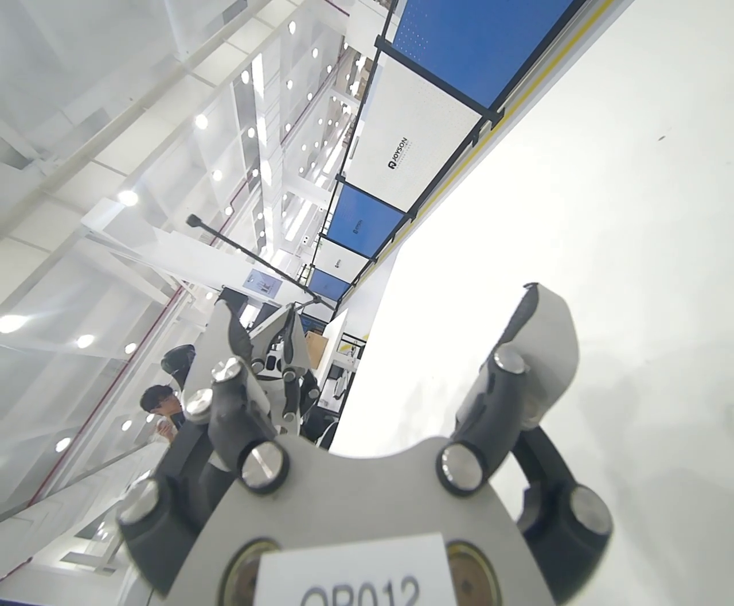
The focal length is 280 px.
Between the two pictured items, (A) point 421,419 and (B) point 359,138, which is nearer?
(A) point 421,419

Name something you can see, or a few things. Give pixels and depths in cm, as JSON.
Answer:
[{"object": "white label", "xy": [355, 568], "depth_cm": 4.4}]

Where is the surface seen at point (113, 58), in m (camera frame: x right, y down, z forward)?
(-3.556, -3.140, 3.429)

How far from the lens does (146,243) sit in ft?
13.197

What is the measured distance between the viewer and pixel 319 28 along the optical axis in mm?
5635

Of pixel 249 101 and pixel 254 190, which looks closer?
pixel 249 101

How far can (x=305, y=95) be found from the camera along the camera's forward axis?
19.327ft

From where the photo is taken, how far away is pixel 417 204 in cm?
307.2

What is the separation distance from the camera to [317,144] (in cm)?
606.2

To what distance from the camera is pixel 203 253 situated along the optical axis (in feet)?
14.061

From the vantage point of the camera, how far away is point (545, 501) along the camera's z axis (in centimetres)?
6.8

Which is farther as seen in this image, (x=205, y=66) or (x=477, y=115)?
(x=205, y=66)

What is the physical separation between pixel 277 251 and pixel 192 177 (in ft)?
7.186

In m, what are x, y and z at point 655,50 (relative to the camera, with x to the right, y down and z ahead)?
(0.234, -0.198, 0.212)

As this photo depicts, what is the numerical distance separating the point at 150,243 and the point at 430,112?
4.507 m

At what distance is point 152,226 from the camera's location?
160.14 inches

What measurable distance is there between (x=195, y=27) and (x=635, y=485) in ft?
21.519

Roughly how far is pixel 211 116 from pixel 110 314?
12.739ft
